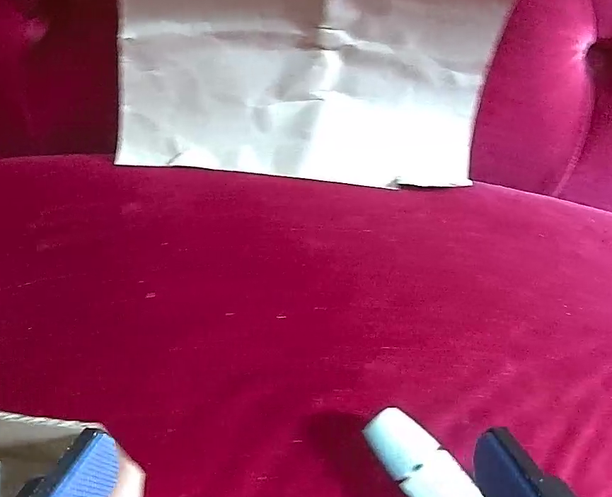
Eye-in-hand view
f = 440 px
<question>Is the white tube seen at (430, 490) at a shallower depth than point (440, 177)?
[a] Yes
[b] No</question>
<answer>[a]</answer>
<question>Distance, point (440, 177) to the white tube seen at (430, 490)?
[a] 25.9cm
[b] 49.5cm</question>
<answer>[a]</answer>
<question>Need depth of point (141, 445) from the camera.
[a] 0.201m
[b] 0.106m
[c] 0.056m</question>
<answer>[a]</answer>
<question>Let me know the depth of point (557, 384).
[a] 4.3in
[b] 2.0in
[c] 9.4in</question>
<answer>[c]</answer>
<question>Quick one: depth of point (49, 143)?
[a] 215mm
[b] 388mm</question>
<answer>[b]</answer>
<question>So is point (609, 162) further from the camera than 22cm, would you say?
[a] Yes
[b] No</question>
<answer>[a]</answer>
